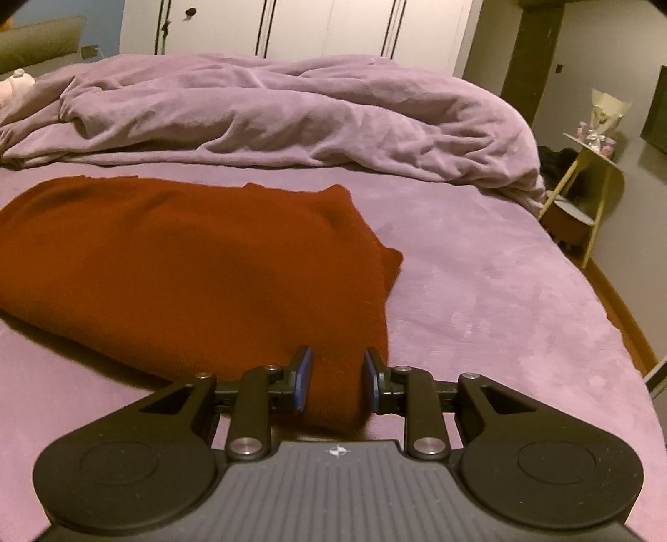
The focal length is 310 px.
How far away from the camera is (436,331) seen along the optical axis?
0.234m

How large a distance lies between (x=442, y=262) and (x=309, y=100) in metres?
0.353

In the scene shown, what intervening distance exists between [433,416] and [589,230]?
2.266 metres

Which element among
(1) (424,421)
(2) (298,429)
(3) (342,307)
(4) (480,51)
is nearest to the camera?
(1) (424,421)

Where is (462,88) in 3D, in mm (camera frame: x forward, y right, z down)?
(512, 255, -396)

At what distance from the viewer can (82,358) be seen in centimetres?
15.4

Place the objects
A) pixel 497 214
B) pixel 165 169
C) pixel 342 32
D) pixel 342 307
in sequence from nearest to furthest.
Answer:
pixel 342 307 < pixel 165 169 < pixel 497 214 < pixel 342 32

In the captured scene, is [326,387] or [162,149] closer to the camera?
[326,387]

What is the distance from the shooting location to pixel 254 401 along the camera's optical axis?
0.076 m

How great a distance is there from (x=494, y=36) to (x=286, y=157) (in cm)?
391.1

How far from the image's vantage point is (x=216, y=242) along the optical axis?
0.230 metres

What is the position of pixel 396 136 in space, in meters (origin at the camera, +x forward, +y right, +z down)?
(0.487, 0.100, -0.249)

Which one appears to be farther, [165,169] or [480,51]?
[480,51]

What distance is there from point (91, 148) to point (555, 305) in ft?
2.516

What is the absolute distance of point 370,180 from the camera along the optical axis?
0.454 meters

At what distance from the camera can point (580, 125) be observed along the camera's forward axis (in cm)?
123.7

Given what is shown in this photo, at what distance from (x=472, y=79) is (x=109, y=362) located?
4.083m

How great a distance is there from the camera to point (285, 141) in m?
0.456

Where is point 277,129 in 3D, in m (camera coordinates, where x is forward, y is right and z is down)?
(0.442, -0.094, -0.239)

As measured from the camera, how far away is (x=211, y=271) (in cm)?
21.1

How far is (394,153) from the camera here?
0.486m

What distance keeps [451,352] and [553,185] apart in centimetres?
211.2

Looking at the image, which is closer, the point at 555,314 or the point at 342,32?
the point at 555,314
